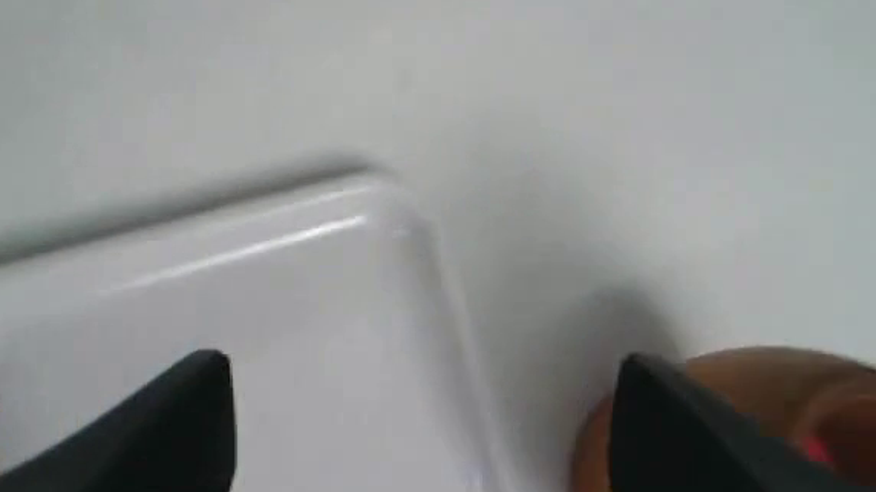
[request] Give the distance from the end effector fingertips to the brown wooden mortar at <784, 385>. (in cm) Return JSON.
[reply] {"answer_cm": 16.4}
